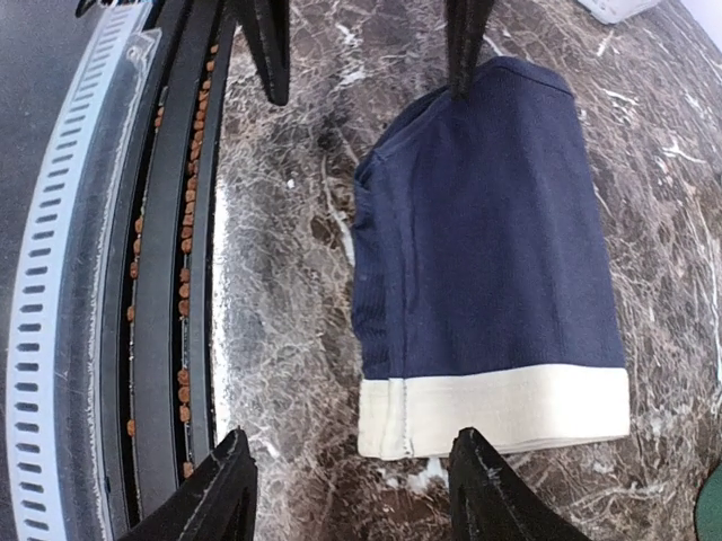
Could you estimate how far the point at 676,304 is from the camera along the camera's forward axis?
0.195 meters

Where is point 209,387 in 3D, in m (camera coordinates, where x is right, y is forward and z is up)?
(-0.065, 0.164, -0.054)

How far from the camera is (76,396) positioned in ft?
0.497

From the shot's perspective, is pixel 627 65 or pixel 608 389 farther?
pixel 627 65

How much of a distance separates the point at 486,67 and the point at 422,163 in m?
0.097

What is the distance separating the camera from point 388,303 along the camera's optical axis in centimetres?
16.6

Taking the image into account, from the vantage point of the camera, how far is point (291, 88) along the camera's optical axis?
224 millimetres

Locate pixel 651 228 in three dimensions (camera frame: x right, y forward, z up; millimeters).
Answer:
(210, 212, 29)

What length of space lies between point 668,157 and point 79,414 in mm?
442

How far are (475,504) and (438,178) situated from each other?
0.159 m

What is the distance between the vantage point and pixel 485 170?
0.201 meters

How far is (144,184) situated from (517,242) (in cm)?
20.9

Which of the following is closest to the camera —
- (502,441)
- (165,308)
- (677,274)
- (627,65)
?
(502,441)

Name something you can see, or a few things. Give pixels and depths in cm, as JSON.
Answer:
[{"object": "waistband", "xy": [508, 406], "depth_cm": 15.9}]

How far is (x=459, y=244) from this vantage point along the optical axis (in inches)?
7.21

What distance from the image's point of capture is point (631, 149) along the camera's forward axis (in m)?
0.234

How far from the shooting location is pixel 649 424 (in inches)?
6.64
